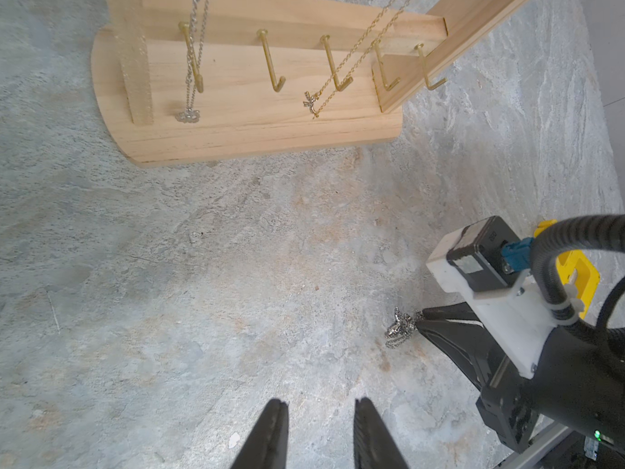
Prompt: the depth at the spot at (487, 421)?
Response: About 21.0 cm.

Prompt: How far is the spot at (506, 172) from where the picture was taken?
Response: 37.8 cm.

Prompt: What depth does the camera see the spot at (23, 64) at?
Response: Around 18.6 cm.

Prompt: How far does the camera sit from the spot at (170, 462)?
Response: About 19.4 cm.

Prompt: Give me the range from the camera to the spot at (57, 43).
Response: Approximately 19.4 cm.

